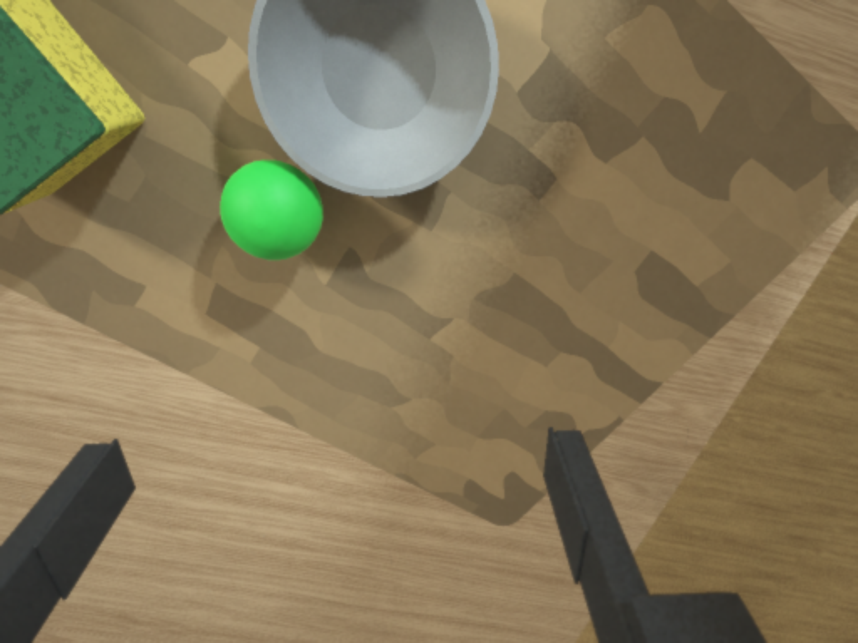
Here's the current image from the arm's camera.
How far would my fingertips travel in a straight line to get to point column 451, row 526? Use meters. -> 0.257 m.
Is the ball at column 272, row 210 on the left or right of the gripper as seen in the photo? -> Left.
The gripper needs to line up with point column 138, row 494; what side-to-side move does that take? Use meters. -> 0.159 m left.
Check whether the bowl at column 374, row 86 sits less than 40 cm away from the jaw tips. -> Yes.
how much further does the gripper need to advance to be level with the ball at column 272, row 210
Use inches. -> 4.4 in.
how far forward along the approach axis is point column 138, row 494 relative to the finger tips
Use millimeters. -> 153 mm.
